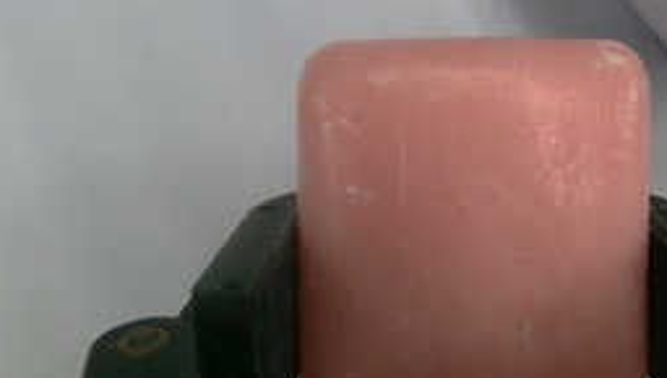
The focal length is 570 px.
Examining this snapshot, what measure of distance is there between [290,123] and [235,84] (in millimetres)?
17

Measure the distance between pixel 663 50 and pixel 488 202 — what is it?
3.78 inches

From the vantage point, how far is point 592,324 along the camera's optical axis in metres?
0.07

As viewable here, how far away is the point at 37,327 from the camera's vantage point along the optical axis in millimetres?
152

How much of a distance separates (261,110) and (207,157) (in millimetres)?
18

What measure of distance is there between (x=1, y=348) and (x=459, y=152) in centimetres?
13.3

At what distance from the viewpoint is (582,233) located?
0.242ft

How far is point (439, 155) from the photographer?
0.250 feet

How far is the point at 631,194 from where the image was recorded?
0.241 ft

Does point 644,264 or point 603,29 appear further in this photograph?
point 603,29

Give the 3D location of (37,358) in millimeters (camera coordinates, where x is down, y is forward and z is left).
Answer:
(42, 152, 73)

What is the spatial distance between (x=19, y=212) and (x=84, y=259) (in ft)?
0.07

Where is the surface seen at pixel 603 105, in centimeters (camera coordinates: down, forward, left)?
(-1.1, 7.3, -3.7)

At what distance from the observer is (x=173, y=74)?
0.15 meters

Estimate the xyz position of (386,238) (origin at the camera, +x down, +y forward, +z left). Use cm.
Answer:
(0.7, 7.8, -0.8)

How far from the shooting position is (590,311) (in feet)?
0.24

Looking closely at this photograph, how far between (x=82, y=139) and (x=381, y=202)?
0.343 feet

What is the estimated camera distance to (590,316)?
0.07 m

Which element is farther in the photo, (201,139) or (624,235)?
(201,139)

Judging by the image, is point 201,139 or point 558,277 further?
point 201,139

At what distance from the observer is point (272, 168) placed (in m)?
0.15
